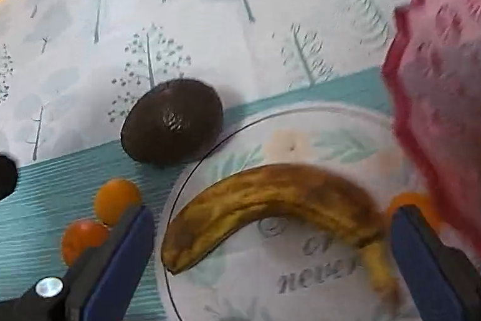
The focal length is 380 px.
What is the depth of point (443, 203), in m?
0.156
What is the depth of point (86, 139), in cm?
29.8
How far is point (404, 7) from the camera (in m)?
0.227
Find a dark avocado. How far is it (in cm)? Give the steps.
Position in the image: (175, 120)
Edge pixels: (163, 82), (179, 163)
Size in the image = sqrt((179 - 163)^2 + (163 - 82)^2) = 83 px
Actual size ≈ 5.5 cm
Depth = focal length * actual size / size in the image = 380 * 5.5 / 83 = 25.2 cm
